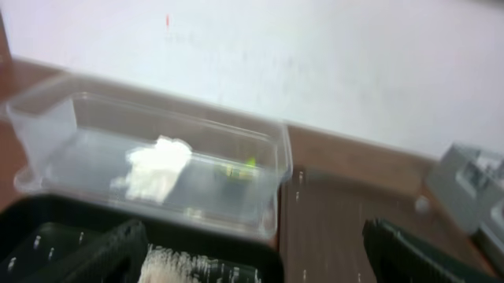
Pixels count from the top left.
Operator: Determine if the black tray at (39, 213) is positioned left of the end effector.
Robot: yep
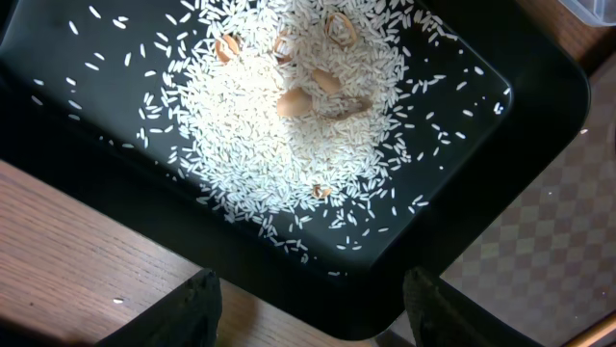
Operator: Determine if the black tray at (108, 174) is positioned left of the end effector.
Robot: yep
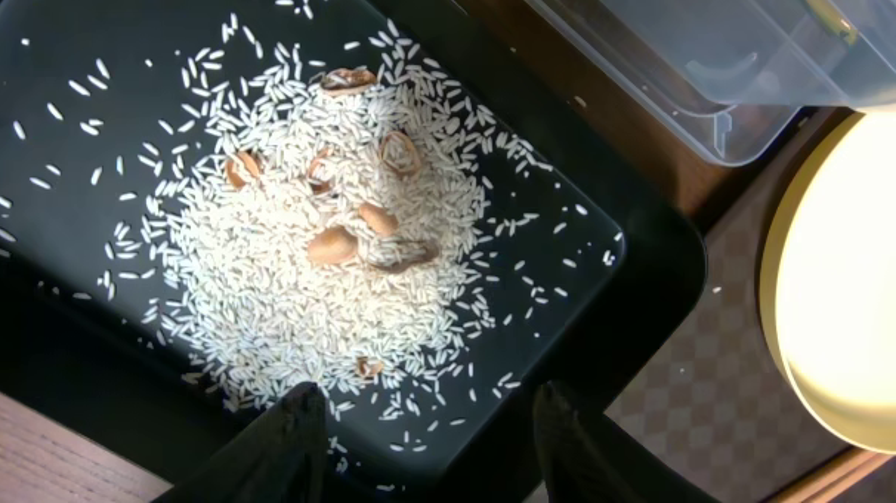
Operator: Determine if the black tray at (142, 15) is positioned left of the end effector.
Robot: yep
